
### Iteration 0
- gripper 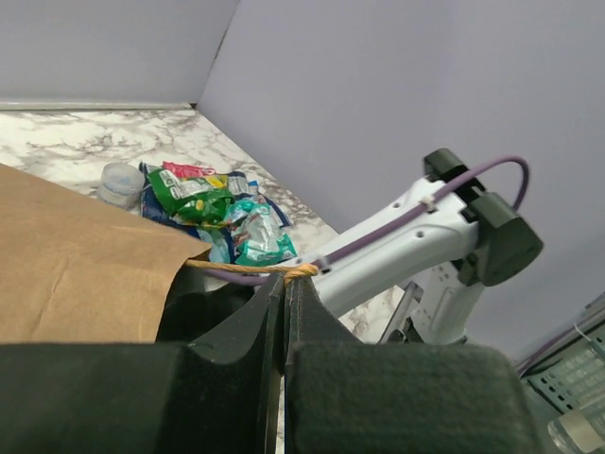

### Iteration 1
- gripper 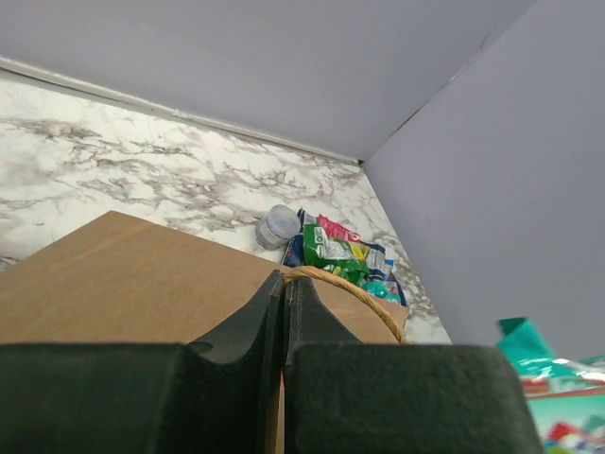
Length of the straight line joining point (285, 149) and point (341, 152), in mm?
approx. 218 mm
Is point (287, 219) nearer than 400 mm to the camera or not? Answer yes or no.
no
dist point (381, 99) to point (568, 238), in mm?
approx. 487 mm
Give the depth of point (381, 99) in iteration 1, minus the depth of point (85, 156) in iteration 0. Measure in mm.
248 mm
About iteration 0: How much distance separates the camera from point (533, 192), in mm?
approx. 709 mm
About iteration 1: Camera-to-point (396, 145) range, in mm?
approx. 998 mm
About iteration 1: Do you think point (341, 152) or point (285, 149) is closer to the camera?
point (285, 149)
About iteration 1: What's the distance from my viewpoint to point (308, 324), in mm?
approx. 89 mm
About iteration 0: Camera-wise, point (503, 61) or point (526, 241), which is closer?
point (526, 241)
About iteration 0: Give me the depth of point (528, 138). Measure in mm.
approx. 689 mm
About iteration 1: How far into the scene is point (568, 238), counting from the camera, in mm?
approx. 702 mm
